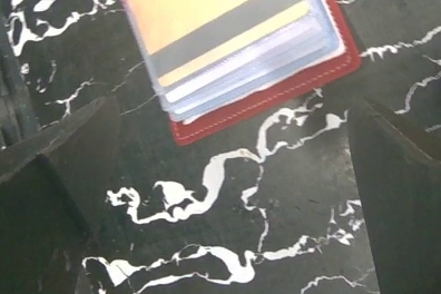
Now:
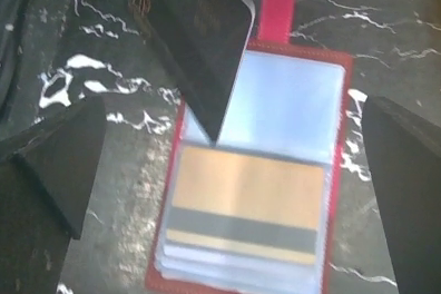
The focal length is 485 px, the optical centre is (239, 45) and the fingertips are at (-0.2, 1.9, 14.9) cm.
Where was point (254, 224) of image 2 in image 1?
[234, 13]
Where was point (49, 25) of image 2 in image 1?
out of view
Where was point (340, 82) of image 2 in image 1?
out of view
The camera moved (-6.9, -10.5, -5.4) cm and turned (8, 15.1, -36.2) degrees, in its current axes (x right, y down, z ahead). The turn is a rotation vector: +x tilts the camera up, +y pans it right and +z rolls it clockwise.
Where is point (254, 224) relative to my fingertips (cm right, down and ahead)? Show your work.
Match in image 1: (234, 13)
Lens distortion: small
Corrected for the turn = (234, 13) rotated by (-8, -15.1, 36.2) degrees = (111, 40)
Shift in y = 40 - 224 = -184 px
Pixels from centre = 40 - 45 = -5 px
Depth = (focal length × move down - pixels from centre × move ahead) / shift = (485 × (-10.5) - (-5) × (-5.4)) / (-184) = (-5092.5 - 27) / (-184) = -5119.5 / (-184) = 27.8 cm
Right of the camera = (x - centre x) × depth / focal length = (254 - 239) × 27.8 / 485 = 0.9 cm
Down from the camera = (y - centre y) × depth / focal length = (224 - 45) × 27.8 / 485 = 10.3 cm
Offset = (right, down, depth) - fingertips = (0.9, 10.3, 27.8) - (-0.2, 1.9, 14.9) = (1.1, 8.4, 12.9) cm
Between the fingers? no
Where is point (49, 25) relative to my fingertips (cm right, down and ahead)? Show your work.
Match in image 1: out of view, so can't triangulate
Depth by eye ≈ 33.8 cm
Right of the camera = (x - centre x) × depth / focal length = (49 - 239) × 33.8 / 485 = -13.2 cm
Down from the camera = (y - centre y) × depth / focal length = (25 - 45) × 33.8 / 485 = -1.4 cm
Offset = (right, down, depth) - fingertips = (-13.2, -1.4, 33.8) - (-0.2, 1.9, 14.9) = (-13.0, -3.3, 18.9) cm
Between the fingers? no
